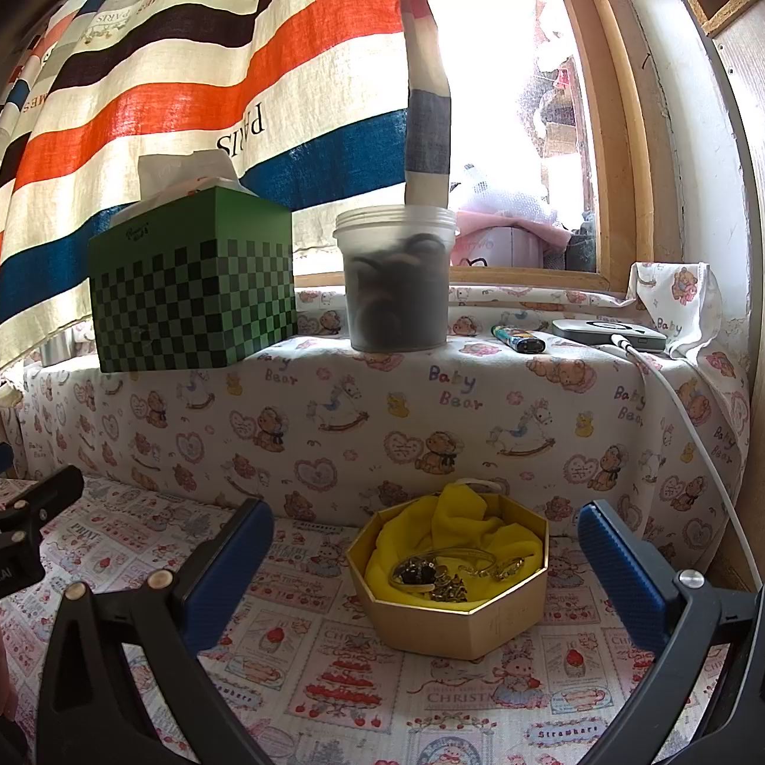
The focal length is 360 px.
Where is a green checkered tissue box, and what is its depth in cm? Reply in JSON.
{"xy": [192, 285], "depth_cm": 20.8}
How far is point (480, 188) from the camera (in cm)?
38.6
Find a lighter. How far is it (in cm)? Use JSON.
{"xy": [516, 338], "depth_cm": 25.6}
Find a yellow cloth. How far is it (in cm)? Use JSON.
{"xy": [453, 519], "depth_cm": 23.6}
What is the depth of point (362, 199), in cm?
27.2
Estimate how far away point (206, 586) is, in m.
0.062
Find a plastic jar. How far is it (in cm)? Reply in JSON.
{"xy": [395, 248], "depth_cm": 23.1}
